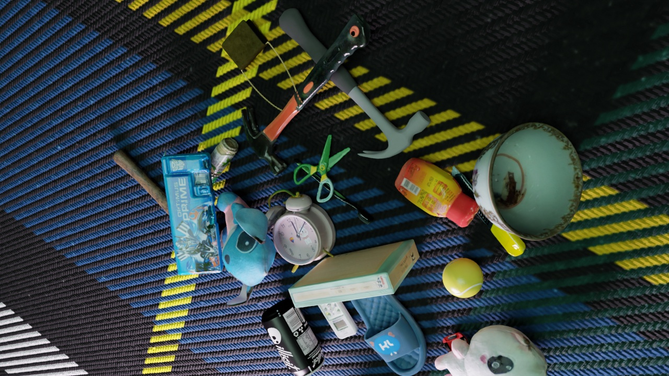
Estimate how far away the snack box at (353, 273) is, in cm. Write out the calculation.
Edges: (288, 289), (415, 263)
True size ≈ 22.6 cm
Size in the image = √((415 - 288)² + (289 - 263)²) = 130 px
Focal length ≈ 480 px
Depth = focal length · true size / size in the image = 480 · 22.6 / 130 = 83.4 cm
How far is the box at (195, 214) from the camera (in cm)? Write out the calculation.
Edges: (185, 154), (199, 273)
True size ≈ 24.7 cm
Size in the image = √((199 - 185)² + (273 - 154)²) = 120 px
Depth = focal length · true size / size in the image = 480 · 24.7 / 120 = 98.8 cm
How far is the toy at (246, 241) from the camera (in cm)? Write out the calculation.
Edges: (233, 193), (244, 303)
True size ≈ 21.6 cm
Size in the image = √((244 - 233)² + (303 - 193)²) = 111 px
Depth = focal length · true size / size in the image = 480 · 21.6 / 111 = 93.4 cm
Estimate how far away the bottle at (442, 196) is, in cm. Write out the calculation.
Edges: (401, 168), (474, 217)
True size ≈ 14.1 cm
Size in the image = √((474 - 401)² + (217 - 168)²) = 88 px
Depth = focal length · true size / size in the image = 480 · 14.1 / 88 = 76.9 cm
